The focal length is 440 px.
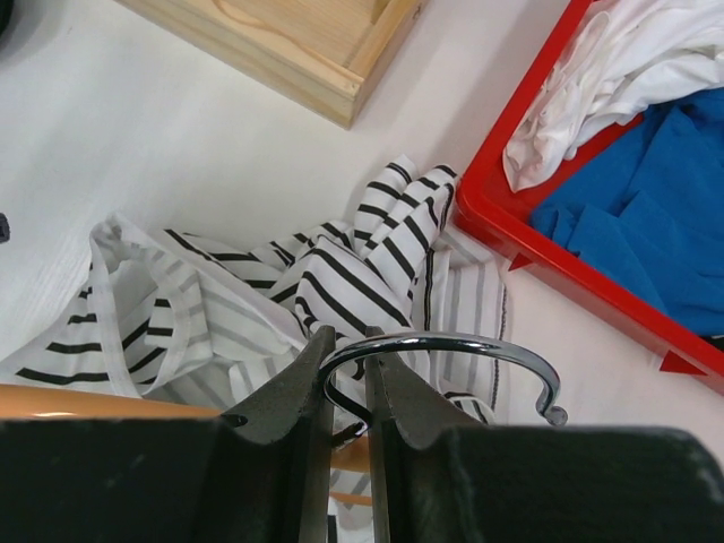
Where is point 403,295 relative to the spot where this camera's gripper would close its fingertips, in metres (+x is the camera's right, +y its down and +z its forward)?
(0.029, -0.007, 0.127)

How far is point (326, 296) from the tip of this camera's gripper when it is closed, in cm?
11.2

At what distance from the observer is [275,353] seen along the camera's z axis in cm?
28.1

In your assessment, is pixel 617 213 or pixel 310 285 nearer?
pixel 310 285

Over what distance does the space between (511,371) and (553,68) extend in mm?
230

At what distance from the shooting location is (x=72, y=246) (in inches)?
12.80

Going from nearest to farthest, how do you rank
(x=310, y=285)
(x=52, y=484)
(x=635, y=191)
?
(x=52, y=484)
(x=310, y=285)
(x=635, y=191)

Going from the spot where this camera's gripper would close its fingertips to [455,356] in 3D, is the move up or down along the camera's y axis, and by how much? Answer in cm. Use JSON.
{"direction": "down", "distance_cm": 4.0}

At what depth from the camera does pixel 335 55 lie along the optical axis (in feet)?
1.200

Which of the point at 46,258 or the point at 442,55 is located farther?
the point at 442,55

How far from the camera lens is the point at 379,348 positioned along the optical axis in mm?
119

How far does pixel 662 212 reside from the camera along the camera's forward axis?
348 mm

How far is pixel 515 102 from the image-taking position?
11.64 inches

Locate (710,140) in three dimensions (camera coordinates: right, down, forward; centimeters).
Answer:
(29.0, -11.2, 36.4)

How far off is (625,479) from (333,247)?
0.242m

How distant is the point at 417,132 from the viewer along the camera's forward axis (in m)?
0.369

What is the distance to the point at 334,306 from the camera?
0.262 metres

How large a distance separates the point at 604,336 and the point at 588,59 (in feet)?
0.700

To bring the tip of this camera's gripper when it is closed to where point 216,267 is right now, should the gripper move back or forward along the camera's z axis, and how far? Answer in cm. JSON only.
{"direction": "forward", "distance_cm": 13.6}

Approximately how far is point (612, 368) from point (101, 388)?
36.8 centimetres

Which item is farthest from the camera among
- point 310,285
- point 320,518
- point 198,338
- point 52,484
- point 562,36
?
point 562,36

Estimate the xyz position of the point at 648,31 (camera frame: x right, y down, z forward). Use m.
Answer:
(0.210, -0.179, 0.321)

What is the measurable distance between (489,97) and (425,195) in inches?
6.06

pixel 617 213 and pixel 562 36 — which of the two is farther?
pixel 617 213

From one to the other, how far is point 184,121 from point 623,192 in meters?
0.365

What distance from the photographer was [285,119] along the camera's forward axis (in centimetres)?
35.8

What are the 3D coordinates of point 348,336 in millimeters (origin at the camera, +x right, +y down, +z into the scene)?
(-8, 37, 265)
